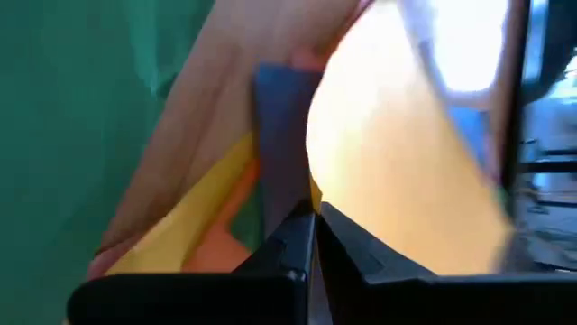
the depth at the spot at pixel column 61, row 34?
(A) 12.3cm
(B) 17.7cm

A

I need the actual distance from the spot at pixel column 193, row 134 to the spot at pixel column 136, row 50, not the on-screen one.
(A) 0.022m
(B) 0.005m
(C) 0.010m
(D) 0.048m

D

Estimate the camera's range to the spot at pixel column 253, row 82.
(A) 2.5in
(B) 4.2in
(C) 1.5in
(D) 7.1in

D

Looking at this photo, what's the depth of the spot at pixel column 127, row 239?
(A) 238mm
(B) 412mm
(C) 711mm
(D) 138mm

D

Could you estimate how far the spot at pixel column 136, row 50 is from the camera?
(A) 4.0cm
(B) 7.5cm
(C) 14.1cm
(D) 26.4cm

C

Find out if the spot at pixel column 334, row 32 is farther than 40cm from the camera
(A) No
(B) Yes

A

